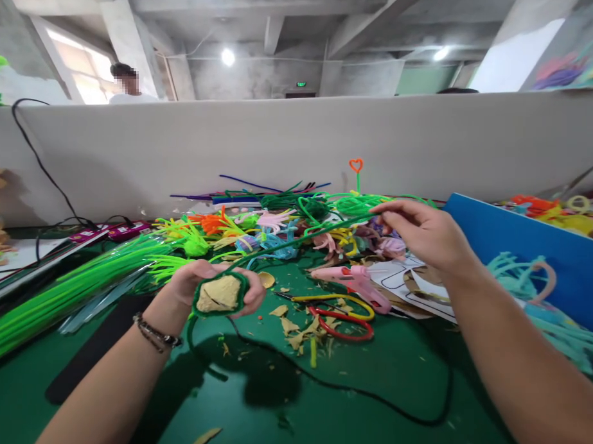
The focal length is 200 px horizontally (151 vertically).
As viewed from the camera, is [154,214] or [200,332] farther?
[154,214]

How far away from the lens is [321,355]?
0.918 ft

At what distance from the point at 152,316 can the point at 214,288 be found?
108 mm

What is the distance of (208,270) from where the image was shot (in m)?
0.179

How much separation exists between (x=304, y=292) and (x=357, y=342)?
0.118 metres

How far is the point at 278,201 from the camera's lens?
51.9 cm

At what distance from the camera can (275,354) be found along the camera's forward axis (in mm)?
271

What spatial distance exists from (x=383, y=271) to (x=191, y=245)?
1.331 ft

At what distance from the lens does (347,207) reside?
45.2 centimetres

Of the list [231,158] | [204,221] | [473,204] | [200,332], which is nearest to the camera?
[200,332]

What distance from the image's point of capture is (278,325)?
0.312 m

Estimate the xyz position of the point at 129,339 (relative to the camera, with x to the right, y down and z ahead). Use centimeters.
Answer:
(-16.6, 15.6, 17.6)

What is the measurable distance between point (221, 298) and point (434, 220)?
0.231m

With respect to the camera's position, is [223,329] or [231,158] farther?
[231,158]

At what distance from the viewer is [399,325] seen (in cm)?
33.8

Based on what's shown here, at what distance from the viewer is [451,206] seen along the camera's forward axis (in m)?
0.557

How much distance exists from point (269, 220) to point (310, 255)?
14.6 cm

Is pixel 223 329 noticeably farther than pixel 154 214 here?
No

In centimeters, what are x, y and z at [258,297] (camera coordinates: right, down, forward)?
(-3.5, 9.1, 18.2)

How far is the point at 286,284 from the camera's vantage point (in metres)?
0.394

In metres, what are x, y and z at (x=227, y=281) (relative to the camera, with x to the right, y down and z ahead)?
(-0.062, 0.070, 0.171)

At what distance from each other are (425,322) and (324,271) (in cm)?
17.0

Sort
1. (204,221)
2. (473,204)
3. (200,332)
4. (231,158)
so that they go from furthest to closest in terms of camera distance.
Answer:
(231,158) → (473,204) → (204,221) → (200,332)
